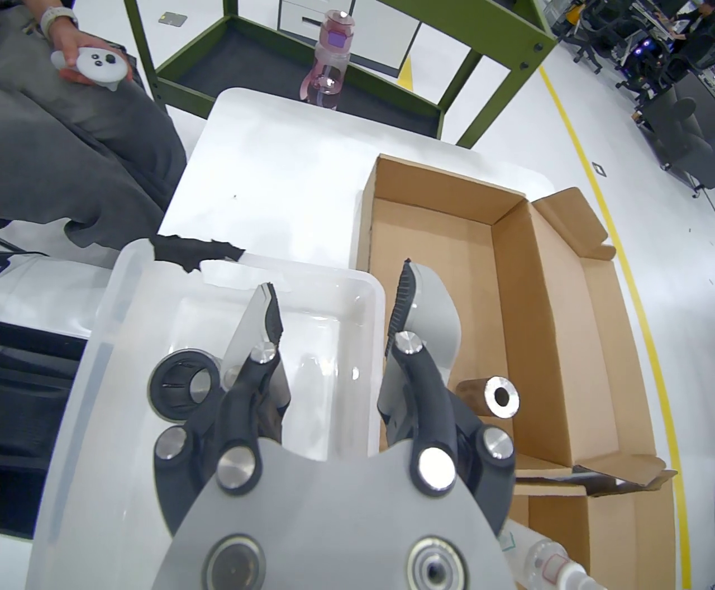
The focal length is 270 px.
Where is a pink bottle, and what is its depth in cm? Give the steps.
Location: (321, 86)
Endpoints: (315, 54), (348, 63)
Apparent span = sqrt((348 - 315)^2 + (63 - 54)^2) = 34 px
Real span: about 7.3 cm
Distance from the camera = focal length * real span / apparent span = 270 * 7.3 / 34 = 58.0 cm
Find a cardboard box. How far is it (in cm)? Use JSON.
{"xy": [527, 273], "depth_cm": 32.8}
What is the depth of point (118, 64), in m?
0.390
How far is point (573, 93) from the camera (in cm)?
222.0
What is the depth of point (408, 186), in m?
0.351
